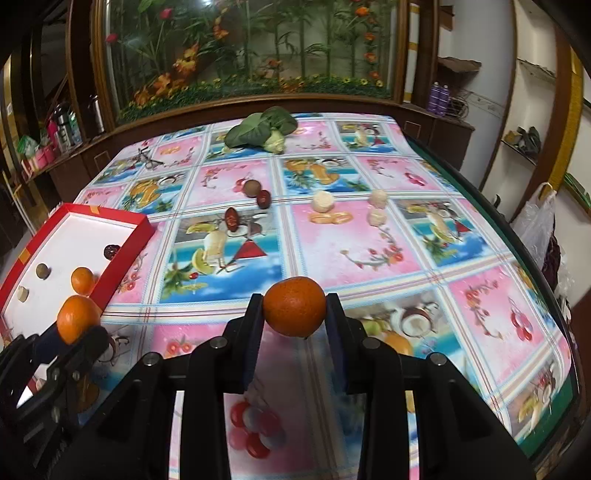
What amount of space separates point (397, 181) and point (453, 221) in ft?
0.364

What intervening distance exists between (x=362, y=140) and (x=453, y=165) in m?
1.266

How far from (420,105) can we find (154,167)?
1500 mm

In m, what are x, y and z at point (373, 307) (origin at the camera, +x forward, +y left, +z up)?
(0.177, -0.067, -0.054)

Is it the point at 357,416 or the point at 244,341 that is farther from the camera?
the point at 357,416

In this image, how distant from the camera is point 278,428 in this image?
0.110 metres

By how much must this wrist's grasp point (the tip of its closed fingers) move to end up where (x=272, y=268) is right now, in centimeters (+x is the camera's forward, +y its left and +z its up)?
(7.8, 2.0, 1.4)

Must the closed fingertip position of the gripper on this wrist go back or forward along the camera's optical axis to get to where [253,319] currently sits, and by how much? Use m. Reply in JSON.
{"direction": "back", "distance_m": 0.034}

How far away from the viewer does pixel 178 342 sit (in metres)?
0.152

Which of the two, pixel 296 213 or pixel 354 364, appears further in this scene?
pixel 296 213

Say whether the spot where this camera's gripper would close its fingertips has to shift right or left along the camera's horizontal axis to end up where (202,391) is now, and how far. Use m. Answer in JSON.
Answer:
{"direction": "left", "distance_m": 0.027}

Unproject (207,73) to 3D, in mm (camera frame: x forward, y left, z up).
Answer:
(892, 452, 901)

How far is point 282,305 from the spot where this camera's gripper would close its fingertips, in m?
0.024

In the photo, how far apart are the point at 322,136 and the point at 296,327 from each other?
433 mm

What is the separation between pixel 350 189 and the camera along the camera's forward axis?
0.302 metres

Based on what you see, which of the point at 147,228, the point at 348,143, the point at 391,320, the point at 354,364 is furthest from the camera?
the point at 348,143

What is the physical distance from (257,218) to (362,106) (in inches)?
45.47

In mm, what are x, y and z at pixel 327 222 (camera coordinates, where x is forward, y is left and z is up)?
(252, -39, 23)

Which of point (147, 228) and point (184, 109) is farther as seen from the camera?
point (184, 109)

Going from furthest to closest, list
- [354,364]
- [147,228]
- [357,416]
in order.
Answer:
[147,228] > [357,416] > [354,364]

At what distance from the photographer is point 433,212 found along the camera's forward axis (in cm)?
27.1

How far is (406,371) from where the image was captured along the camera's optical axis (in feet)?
0.213

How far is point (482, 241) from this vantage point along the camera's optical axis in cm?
23.1

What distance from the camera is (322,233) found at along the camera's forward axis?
0.240 m

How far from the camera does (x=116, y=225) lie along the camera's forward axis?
0.245m

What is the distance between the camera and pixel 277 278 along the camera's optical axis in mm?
199

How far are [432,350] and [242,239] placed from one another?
0.209 metres
